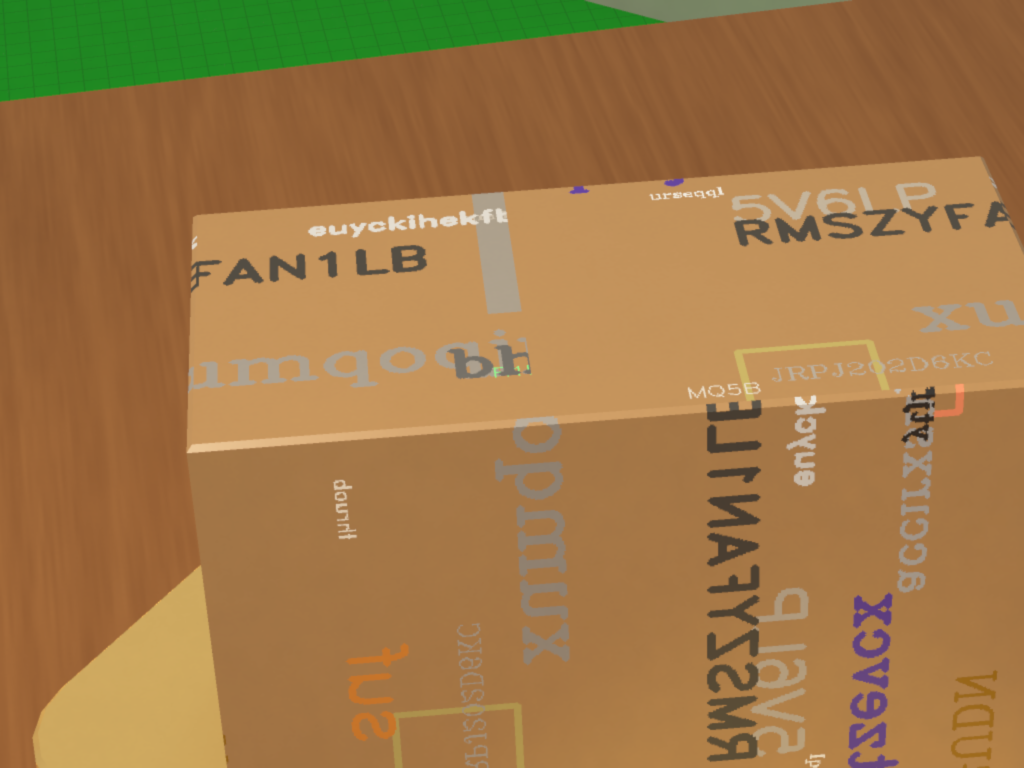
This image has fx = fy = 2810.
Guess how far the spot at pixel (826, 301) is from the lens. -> 40.5 cm
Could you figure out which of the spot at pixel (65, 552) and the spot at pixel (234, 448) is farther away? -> the spot at pixel (65, 552)
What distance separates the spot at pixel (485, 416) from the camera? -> 38.4 cm
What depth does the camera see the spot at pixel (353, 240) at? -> 42.4 cm
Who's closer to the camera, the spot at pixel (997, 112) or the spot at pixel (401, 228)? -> the spot at pixel (401, 228)
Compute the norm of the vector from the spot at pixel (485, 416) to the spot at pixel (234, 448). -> 3.4 cm
